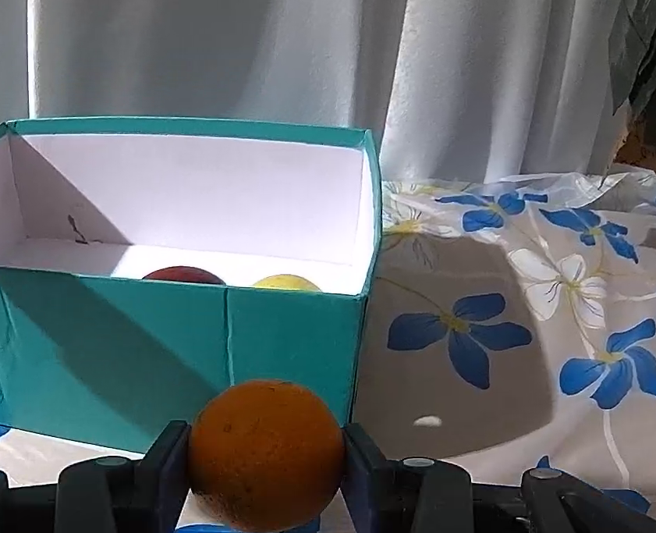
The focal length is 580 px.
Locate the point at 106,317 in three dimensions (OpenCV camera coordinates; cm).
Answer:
(-9.2, 2.1, 22.9)

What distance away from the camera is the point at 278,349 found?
232 millimetres

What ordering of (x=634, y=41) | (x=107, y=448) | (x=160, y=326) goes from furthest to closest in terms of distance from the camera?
(x=634, y=41) > (x=107, y=448) > (x=160, y=326)

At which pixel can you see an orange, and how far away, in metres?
[267,456], 0.112 metres

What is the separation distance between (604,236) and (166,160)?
41.2 centimetres

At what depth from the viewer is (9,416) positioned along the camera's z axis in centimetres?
27.3

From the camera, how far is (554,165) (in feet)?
1.980

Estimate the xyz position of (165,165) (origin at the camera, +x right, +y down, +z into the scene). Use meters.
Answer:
(-0.118, -0.076, 0.413)

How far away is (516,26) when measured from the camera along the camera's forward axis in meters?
0.502

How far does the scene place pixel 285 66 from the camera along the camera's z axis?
0.525m

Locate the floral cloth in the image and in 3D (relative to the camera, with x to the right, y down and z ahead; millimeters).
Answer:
(528, 397), at (123, 77, 333)

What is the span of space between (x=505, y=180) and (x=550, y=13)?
0.181 metres

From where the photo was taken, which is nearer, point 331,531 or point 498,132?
point 331,531

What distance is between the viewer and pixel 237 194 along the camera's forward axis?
0.421 m

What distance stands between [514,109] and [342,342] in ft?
1.378

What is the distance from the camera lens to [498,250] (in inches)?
18.91

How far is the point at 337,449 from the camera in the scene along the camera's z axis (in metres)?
0.120

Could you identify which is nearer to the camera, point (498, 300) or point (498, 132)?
point (498, 300)
